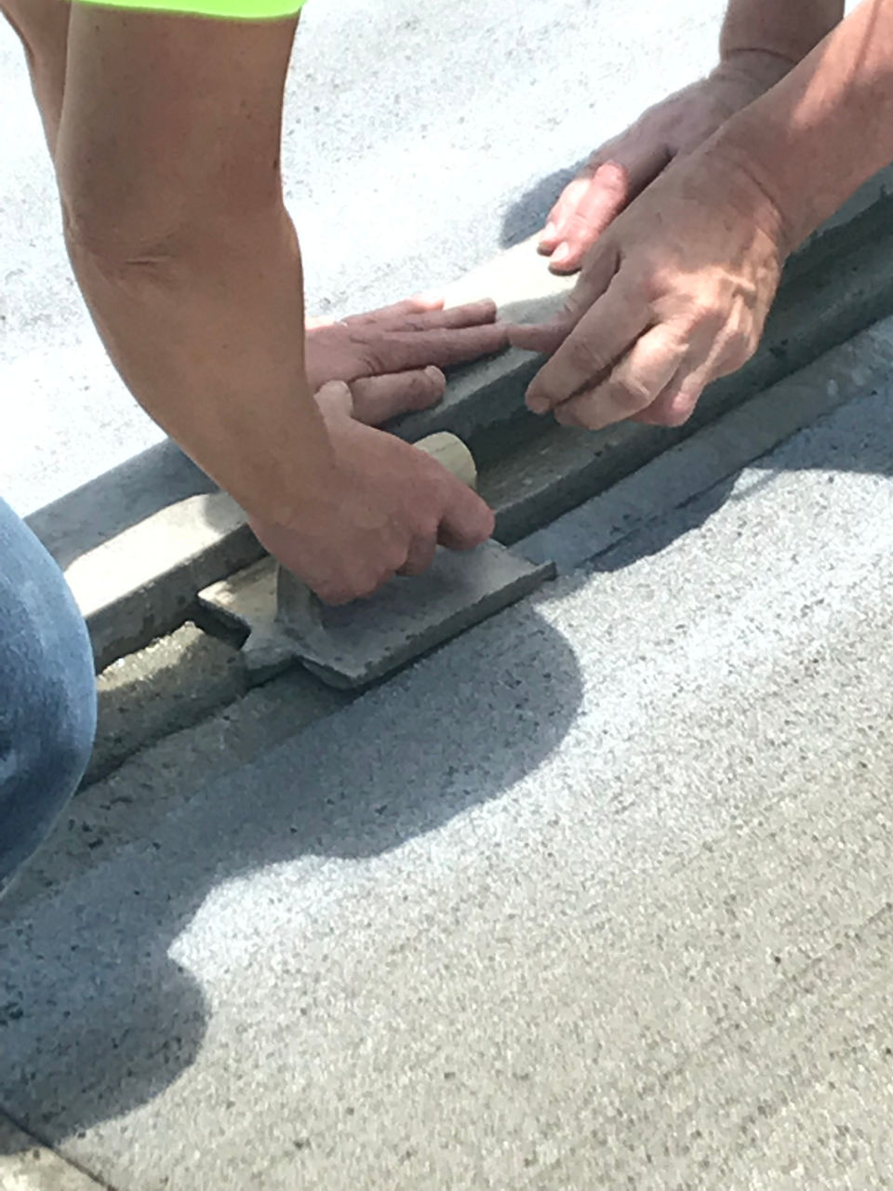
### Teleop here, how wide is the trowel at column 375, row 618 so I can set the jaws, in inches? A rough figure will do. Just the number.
5

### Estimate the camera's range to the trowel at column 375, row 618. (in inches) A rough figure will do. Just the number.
51

